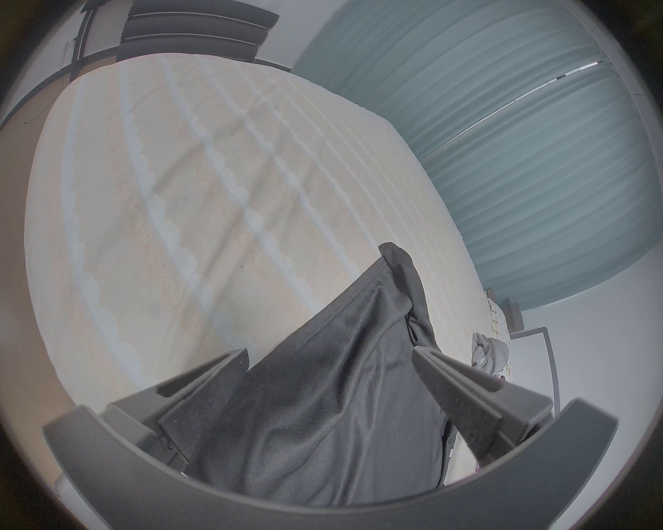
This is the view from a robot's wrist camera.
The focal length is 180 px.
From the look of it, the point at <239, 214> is 6 inches from the camera.
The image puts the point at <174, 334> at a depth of 4 inches.
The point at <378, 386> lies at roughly 7 inches from the camera.
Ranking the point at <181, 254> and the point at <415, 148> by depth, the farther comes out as the point at <415, 148>.
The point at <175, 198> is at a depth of 5 inches.
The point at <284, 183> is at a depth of 8 inches.
